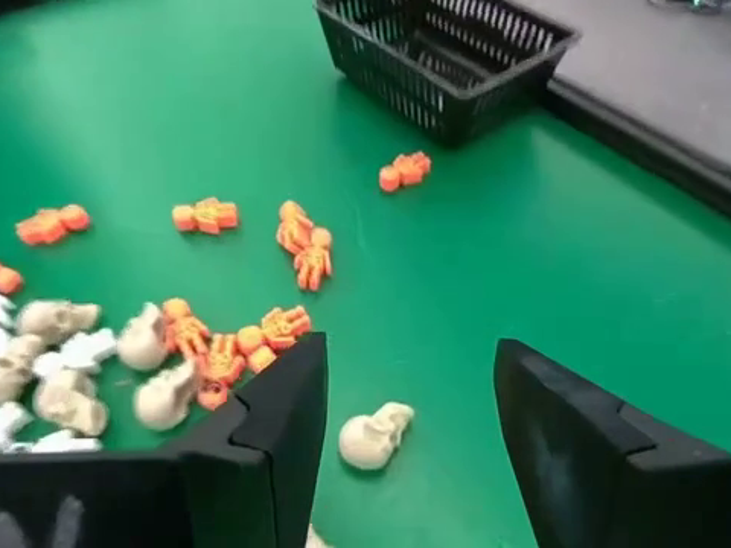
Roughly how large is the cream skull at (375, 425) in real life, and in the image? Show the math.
Actual size ≈ 2.9 cm
Edge pixels: (354, 468), (387, 403)
Size in the image = sqrt((387 - 354)^2 + (468 - 403)^2) = 73 px
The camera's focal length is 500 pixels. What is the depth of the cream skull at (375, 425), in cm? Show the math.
Distance from the camera = focal length * actual size / size in the image = 500 * 2.9 / 73 = 19.9 cm
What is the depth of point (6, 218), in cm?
29.2
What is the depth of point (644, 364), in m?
0.223
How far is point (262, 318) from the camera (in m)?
0.243
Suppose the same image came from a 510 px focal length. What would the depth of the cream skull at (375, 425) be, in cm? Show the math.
Distance from the camera = focal length * actual size / size in the image = 510 * 2.9 / 73 = 20.3 cm
